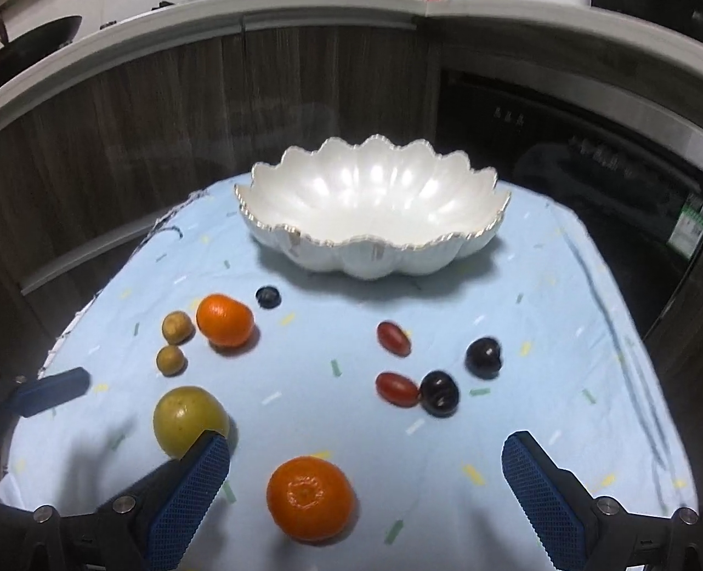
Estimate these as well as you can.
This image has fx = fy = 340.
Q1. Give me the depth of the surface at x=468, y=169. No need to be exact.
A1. 388 millimetres

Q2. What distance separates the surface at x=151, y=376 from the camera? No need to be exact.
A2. 227 millimetres

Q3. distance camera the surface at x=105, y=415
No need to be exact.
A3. 196 millimetres

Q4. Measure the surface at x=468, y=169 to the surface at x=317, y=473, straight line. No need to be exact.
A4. 377 millimetres

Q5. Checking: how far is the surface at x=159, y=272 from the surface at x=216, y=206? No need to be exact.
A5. 148 millimetres

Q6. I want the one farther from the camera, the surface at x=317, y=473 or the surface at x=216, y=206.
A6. the surface at x=216, y=206

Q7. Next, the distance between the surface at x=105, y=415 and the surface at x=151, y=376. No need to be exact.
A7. 51 millimetres

